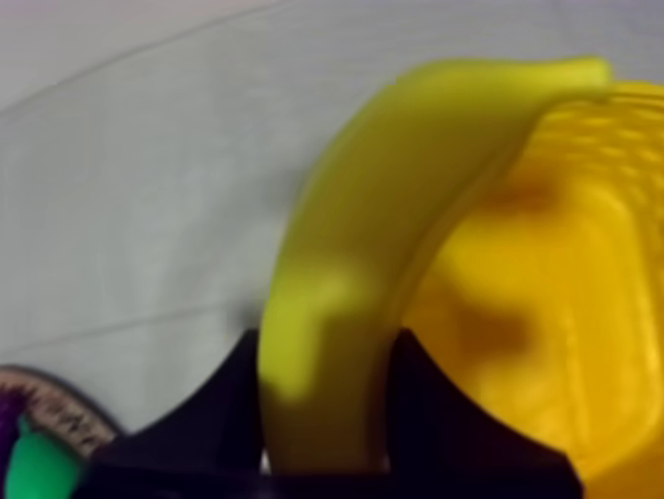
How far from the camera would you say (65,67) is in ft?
1.149

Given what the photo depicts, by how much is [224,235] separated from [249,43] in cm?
13.6

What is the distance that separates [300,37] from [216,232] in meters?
0.143

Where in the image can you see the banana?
(379, 226)

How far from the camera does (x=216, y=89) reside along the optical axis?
335mm

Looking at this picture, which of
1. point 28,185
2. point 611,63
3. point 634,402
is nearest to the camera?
point 634,402

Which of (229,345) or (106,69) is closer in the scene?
(229,345)

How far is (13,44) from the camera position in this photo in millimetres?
313

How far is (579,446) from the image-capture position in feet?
0.857

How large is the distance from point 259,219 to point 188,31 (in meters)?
0.156

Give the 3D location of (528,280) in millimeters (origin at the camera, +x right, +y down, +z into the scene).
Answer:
(113, 18, 282)

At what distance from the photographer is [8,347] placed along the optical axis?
0.340 metres

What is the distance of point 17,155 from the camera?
0.359 metres

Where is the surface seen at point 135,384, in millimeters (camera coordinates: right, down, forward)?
(-131, 89, 318)

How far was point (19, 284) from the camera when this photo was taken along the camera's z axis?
1.130ft

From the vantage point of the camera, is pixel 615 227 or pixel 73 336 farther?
pixel 73 336

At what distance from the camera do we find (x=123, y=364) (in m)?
0.321

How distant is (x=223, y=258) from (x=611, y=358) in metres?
0.246
